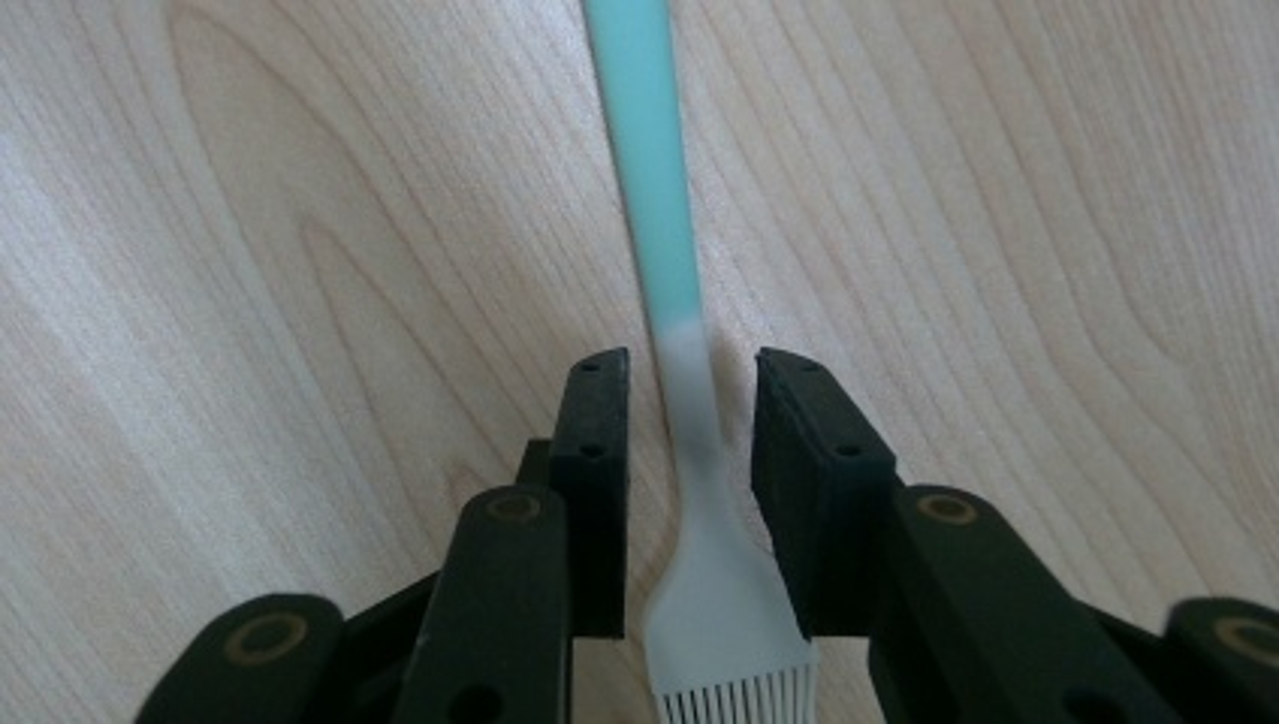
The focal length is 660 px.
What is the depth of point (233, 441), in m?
0.12
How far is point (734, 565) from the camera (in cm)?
12.5
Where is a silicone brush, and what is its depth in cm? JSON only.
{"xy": [731, 656], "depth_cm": 12.6}
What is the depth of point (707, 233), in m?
0.12
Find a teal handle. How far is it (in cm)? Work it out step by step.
Pixel: (665, 242)
Edges: (618, 168), (684, 160)
Apparent span = √((684 - 618)² + (168 - 160)²) = 66 px
Real span ≈ 1.2 cm
Depth = focal length · real span / apparent span = 660 · 1.2 / 66 = 12.0 cm
